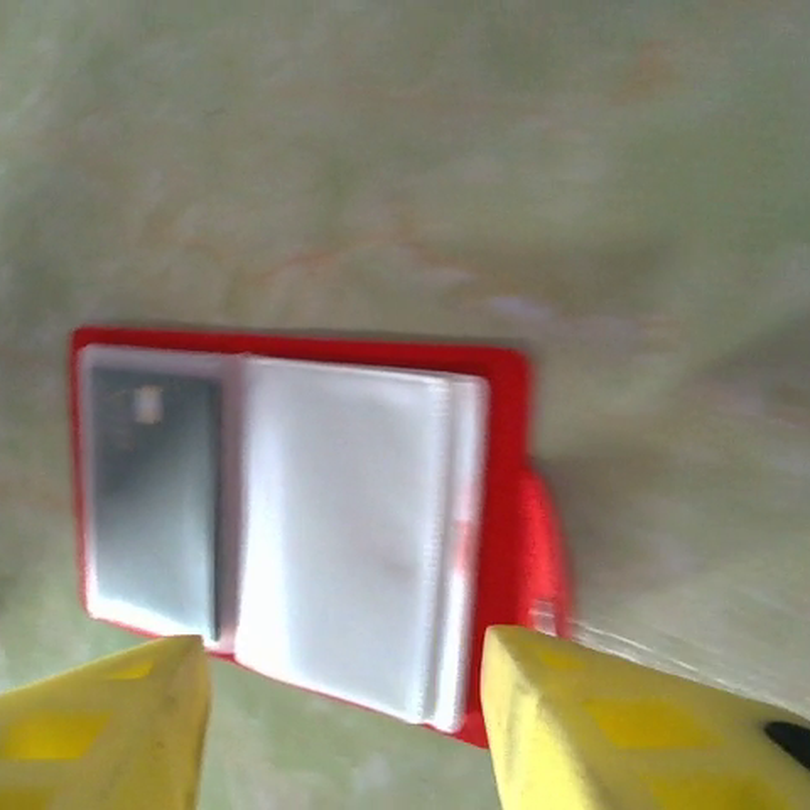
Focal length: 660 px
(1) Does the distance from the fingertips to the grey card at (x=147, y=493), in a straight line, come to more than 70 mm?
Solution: Yes
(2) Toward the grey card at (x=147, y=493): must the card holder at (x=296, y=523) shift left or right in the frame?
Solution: Left
